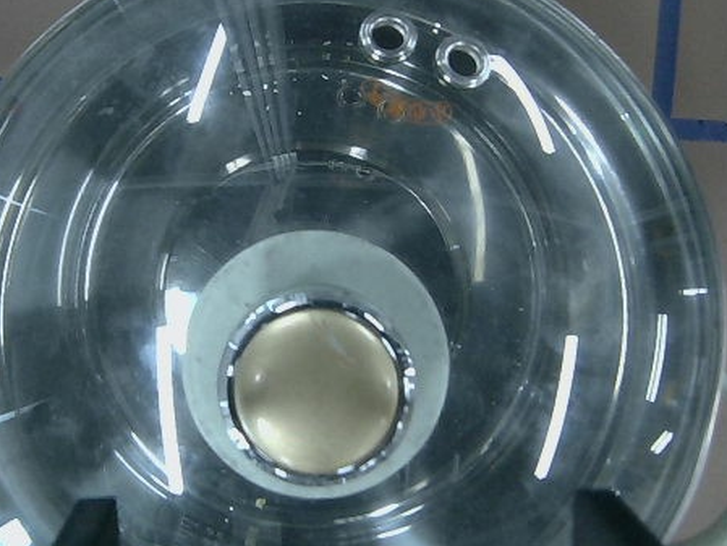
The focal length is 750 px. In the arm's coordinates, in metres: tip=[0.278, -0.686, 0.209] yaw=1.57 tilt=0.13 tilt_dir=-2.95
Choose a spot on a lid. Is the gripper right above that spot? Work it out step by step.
Lid: pixel (323, 263)
Spot straight below the gripper: (338, 493)
Error right in the picture ≈ -0.002 m
Error up in the picture ≈ 0.052 m
Picture right, in the arm's axes = (cos(yaw), sin(yaw)) = (cos(1.57), sin(1.57)) = (0.001, 1.000)
Picture up, in the arm's axes = (-sin(yaw), cos(yaw)) = (-1.000, 0.001)
Move = error right × picture right + error up × picture up = -0.002 × (0.001, 1.000) + 0.052 × (-1.000, 0.001) = (-0.052, -0.002) m
Goal = tip + move = (0.278, -0.686) + (-0.052, -0.002) = (0.226, -0.688) m
Distance to move = √((-0.052)² + (-0.002)²) = 0.052 m
Lined up (within 0.02 m)? 0.052 ≥ 0.02, so no
